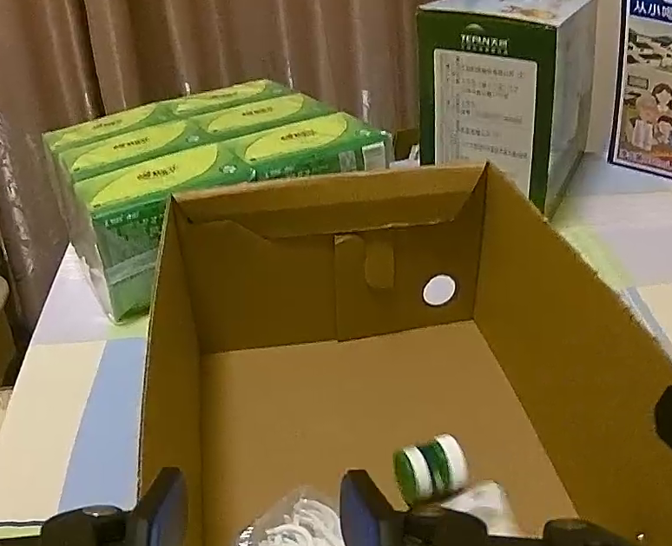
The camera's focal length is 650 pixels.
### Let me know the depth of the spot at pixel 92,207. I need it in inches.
about 18.0 in

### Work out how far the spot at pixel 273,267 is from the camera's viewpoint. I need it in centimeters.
about 42.9 cm

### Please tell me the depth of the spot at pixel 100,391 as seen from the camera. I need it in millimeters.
about 430 mm

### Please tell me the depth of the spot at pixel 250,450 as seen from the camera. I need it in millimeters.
about 380 mm

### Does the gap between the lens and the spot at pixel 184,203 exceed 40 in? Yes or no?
no

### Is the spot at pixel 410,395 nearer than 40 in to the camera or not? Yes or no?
yes

